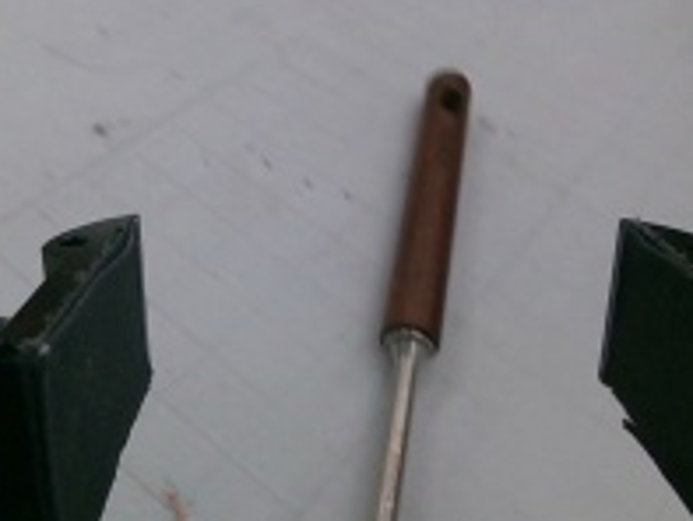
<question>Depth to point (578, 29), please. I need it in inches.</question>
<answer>14.2 in.</answer>
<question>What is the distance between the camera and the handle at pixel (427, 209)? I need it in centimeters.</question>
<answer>24.3 cm.</answer>
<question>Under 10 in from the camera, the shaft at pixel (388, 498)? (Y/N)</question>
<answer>Y.</answer>
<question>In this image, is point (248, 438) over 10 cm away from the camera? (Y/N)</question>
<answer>Y.</answer>
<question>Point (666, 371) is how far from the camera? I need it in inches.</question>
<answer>3.7 in.</answer>
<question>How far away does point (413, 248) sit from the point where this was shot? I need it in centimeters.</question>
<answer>23.1 cm.</answer>
